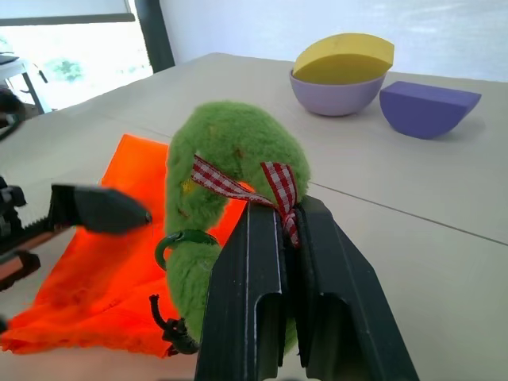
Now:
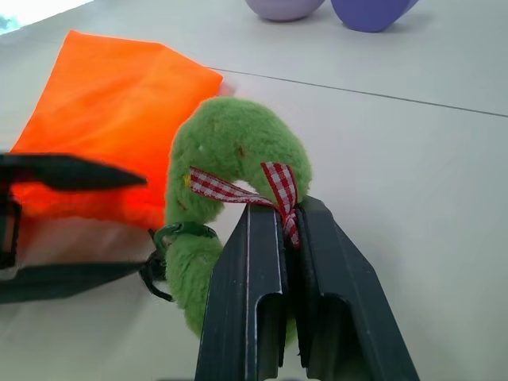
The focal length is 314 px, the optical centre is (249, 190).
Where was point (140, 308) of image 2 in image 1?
out of view
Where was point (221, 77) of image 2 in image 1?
hidden
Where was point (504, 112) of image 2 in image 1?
out of view
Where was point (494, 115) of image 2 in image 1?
out of view
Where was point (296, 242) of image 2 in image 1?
on the gripper
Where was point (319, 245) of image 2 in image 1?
on the gripper
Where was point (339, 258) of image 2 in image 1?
on the gripper
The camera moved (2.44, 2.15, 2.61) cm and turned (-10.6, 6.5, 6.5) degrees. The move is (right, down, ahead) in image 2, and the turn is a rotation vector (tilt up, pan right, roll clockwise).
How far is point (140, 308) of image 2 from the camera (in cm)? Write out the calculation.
Match in image 1: out of view, so can't triangulate
Depth ≈ 15.3 cm
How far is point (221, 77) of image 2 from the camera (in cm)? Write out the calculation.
Match in image 1: hidden, so can't triangulate
Depth ≈ 30.2 cm
